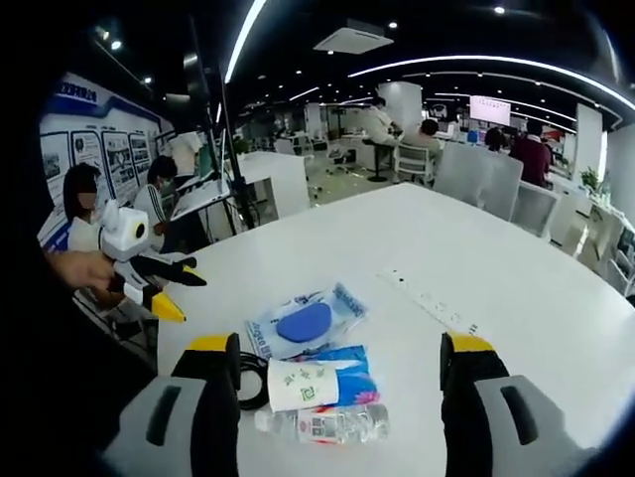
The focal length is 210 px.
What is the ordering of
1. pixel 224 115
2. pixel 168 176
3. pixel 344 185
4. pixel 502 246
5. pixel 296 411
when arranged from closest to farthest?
pixel 296 411 < pixel 502 246 < pixel 224 115 < pixel 168 176 < pixel 344 185

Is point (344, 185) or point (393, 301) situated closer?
point (393, 301)

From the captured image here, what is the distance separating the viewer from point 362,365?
0.264m

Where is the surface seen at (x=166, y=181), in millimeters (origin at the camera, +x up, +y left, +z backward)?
(530, 1430, -1299)

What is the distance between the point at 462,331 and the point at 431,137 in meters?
2.706

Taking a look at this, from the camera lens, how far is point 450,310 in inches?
14.93

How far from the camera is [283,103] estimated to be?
496.2 centimetres

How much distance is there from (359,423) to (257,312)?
31.5 cm

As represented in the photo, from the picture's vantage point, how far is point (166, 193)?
4.426 feet

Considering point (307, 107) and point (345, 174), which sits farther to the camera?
point (307, 107)

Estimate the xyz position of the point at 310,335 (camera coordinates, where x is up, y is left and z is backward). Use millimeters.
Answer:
(-168, 45, -359)

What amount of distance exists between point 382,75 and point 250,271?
19.969 ft

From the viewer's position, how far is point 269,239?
2.233 feet

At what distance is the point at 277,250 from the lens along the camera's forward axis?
0.620 metres

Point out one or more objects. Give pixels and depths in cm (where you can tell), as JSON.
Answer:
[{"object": "clear water bottle", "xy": [322, 424]}, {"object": "flat socket strip", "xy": [432, 303], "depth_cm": 40.2}]

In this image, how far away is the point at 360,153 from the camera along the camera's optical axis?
4.402m

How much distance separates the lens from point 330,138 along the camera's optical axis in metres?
5.193

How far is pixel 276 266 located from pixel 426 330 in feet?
1.326
